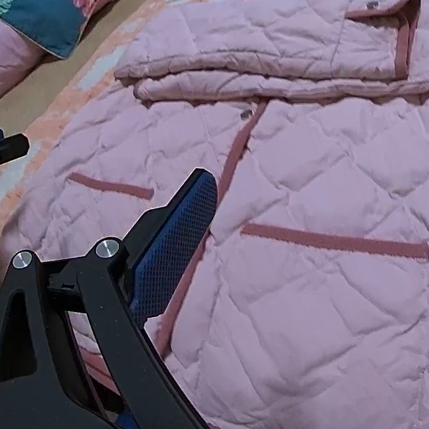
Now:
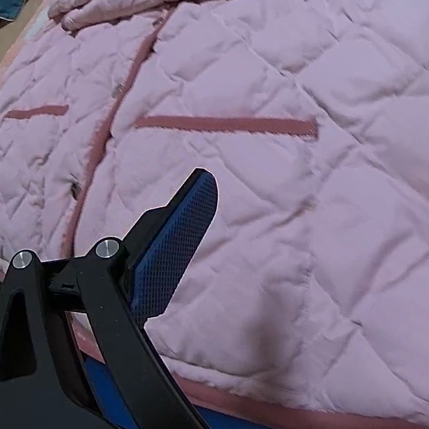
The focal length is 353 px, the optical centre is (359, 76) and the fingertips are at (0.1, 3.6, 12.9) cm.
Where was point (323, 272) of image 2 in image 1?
out of view
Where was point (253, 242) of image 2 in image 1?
[379, 348]
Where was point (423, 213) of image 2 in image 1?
out of view
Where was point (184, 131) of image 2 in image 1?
[301, 246]
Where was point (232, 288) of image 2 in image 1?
[359, 385]
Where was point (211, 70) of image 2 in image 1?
[317, 183]
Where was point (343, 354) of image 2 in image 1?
out of view
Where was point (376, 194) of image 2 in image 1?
out of view
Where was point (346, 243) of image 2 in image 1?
out of view
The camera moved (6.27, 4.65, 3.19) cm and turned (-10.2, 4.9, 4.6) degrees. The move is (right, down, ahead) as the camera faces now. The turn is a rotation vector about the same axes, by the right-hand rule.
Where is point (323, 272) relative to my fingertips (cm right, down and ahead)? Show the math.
Same point in image 1: out of view, so can't triangulate
Depth by eye ≈ 15.1 cm
Right of the camera ≈ -1.7 cm
Down from the camera ≈ 9.5 cm
From the fingertips = (right, down, depth) - fingertips = (-1.7, 9.5, 15.1) - (0.1, 3.6, 12.9) = (-1.8, 5.9, 2.2) cm
Would the fingertips close on that exact spot? no
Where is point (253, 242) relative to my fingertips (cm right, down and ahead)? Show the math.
Same point in image 1: (379, 348)
Lens distortion: too large to triangulate
Depth by eye ≈ 15.9 cm
Right of the camera ≈ -5.3 cm
Down from the camera ≈ 8.4 cm
From the fingertips = (right, down, depth) - fingertips = (-5.3, 8.4, 15.9) - (0.1, 3.6, 12.9) = (-5.4, 4.8, 3.0) cm
Would the fingertips close on that exact spot? no
